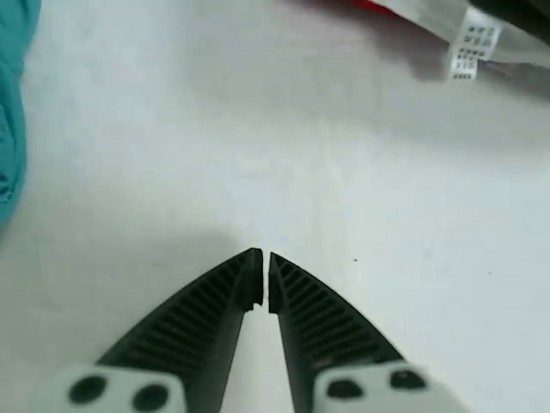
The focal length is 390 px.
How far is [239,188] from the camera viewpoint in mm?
142

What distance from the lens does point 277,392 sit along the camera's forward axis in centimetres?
13.7

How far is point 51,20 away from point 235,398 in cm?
14.8

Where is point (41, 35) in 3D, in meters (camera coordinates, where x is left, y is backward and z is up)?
(0.085, -0.137, 0.060)

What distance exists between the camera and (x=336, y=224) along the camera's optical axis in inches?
5.74

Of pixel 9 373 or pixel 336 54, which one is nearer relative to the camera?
pixel 9 373

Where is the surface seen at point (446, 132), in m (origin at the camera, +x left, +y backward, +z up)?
(-0.065, -0.156, 0.030)

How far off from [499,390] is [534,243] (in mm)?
59

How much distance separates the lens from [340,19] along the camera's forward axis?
15.4cm

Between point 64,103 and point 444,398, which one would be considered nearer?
point 444,398

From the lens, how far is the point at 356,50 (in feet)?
0.505

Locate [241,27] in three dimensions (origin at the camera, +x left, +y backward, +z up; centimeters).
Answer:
(1.6, -14.8, 6.8)

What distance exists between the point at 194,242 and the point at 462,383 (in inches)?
4.47

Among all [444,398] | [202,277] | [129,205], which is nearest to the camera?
[444,398]

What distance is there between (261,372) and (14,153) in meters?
0.113

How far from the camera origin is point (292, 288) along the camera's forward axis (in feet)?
0.359

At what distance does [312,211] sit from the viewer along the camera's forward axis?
145 millimetres

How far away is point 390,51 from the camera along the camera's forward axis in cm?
15.6

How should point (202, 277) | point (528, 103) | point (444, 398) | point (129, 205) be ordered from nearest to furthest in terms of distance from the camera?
point (444, 398), point (202, 277), point (129, 205), point (528, 103)

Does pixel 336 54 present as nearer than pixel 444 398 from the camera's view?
No

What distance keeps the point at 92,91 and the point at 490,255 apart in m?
0.162

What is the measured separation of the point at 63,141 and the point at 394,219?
12.3 centimetres

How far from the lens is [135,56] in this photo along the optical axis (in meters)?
0.141
